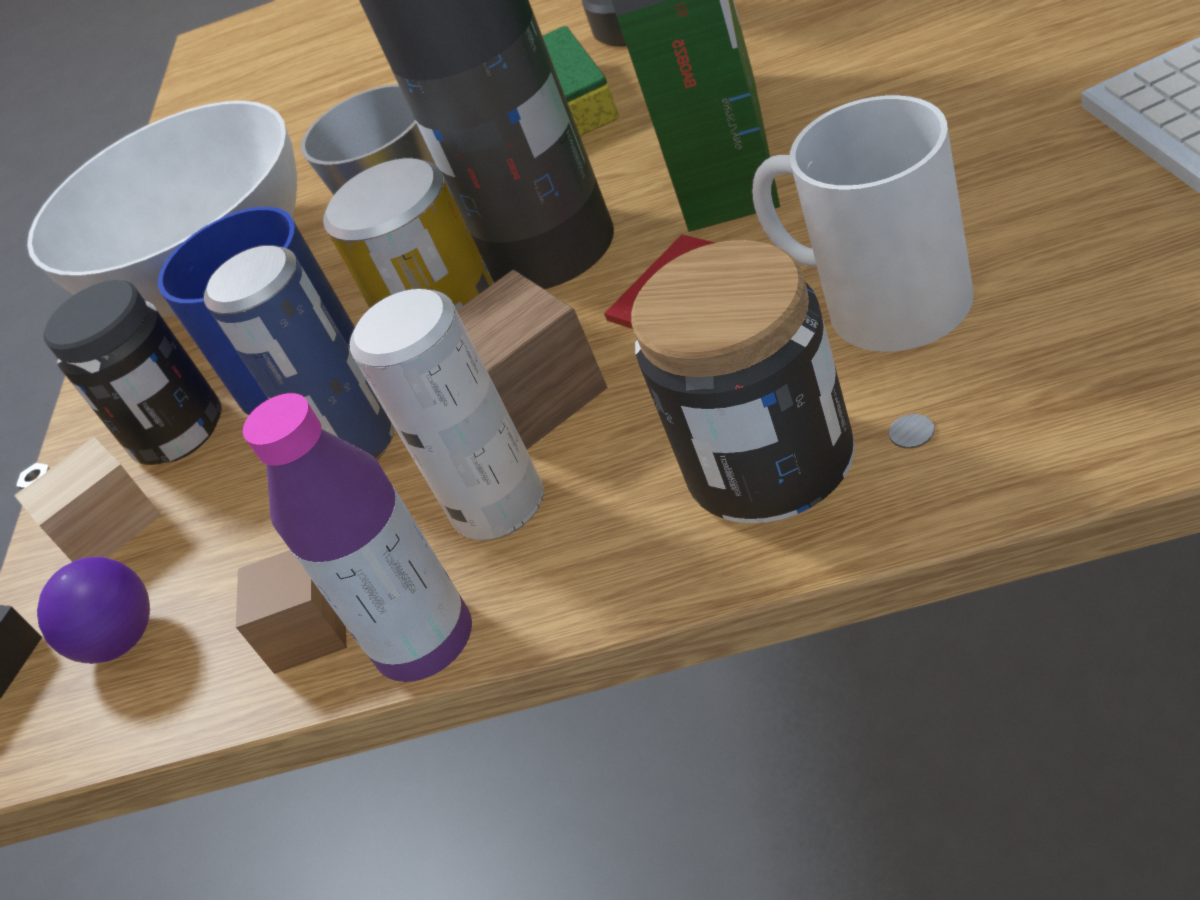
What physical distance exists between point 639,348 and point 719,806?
0.810 metres

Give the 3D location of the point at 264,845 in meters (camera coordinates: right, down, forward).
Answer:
(-0.365, 0.430, 1.456)

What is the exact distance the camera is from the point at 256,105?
968 mm

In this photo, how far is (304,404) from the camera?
0.565 m

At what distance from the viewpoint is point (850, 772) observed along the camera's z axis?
1298 millimetres

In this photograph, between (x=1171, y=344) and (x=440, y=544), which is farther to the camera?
(x=440, y=544)

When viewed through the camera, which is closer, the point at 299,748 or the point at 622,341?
the point at 299,748

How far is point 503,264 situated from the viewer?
83.6 centimetres

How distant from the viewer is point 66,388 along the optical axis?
0.939 m

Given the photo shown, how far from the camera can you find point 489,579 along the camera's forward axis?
2.237 feet

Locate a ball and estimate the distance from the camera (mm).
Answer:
(93, 610), 691 mm

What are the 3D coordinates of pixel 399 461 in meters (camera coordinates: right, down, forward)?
(-0.115, 0.007, 0.770)

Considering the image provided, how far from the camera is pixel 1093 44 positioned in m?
0.841

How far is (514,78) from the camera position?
75.1cm

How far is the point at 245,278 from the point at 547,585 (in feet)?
0.739

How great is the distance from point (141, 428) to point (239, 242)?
0.132 metres

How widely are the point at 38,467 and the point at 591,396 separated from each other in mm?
376

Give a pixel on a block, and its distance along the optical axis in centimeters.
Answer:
(88,503), 77.1 centimeters
